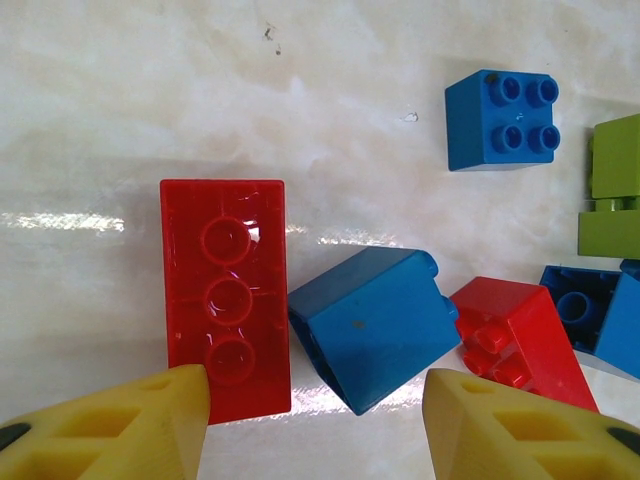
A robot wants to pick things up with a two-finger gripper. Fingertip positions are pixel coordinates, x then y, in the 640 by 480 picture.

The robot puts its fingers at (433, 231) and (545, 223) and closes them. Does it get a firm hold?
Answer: No

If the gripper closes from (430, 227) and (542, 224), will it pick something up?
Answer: No

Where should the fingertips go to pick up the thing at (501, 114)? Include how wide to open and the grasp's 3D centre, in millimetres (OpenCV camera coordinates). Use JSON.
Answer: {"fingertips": [[427, 37], [533, 215]], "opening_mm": 80, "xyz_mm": [64, -42, 147]}

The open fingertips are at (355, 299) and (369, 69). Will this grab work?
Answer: No

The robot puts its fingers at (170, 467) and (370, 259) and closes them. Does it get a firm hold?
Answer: No

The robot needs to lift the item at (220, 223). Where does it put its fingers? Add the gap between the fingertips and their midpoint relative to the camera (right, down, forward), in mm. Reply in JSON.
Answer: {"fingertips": [[303, 151], [307, 420]], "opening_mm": 86, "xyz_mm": [-2, 14, 125]}

